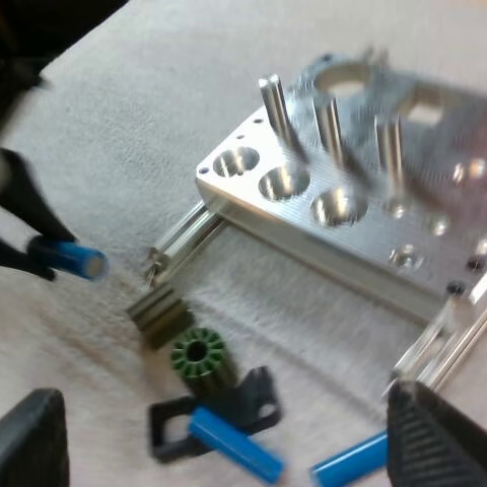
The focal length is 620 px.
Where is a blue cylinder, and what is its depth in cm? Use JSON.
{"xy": [208, 426], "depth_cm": 40.4}
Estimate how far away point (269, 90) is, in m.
0.473
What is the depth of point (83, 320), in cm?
52.4
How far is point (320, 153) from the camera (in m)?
0.484
